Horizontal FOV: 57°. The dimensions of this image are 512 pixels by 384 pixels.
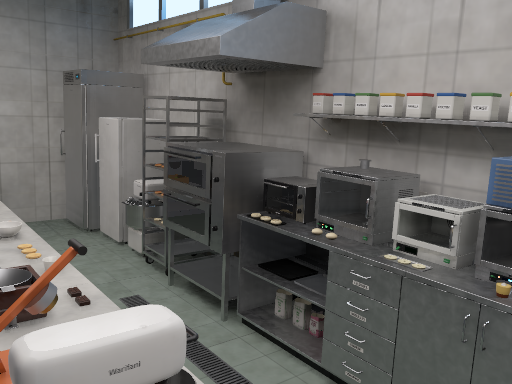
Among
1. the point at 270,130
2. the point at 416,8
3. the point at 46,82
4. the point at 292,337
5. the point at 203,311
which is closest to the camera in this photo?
the point at 416,8

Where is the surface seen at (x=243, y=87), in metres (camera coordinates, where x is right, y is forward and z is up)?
(-0.118, 4.457, 0.984)

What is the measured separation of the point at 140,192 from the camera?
5.011m

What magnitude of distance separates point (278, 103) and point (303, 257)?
4.369 feet

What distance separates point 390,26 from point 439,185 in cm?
110.4

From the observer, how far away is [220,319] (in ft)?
12.019

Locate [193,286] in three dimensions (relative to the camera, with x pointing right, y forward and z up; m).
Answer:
(-0.570, 4.315, -0.862)

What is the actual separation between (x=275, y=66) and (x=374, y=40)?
78.6 centimetres

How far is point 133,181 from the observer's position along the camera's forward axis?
5438 mm

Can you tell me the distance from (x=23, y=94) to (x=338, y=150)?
447.1 cm

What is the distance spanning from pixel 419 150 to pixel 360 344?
1276 millimetres

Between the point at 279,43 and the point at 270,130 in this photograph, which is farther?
the point at 270,130

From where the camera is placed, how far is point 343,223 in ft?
9.452

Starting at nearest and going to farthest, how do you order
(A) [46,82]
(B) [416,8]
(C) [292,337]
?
(B) [416,8], (C) [292,337], (A) [46,82]

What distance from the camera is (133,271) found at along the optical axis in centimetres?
463.6

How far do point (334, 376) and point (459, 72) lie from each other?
1.965m

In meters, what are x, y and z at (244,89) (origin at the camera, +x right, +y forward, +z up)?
(-0.108, 4.447, 0.963)

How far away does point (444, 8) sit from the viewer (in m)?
2.832

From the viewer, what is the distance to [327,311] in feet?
9.146

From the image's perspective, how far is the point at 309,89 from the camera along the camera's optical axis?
3772 mm

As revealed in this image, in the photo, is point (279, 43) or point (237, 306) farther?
point (237, 306)

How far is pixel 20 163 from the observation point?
6.165 meters

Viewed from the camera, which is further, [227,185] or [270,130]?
[270,130]
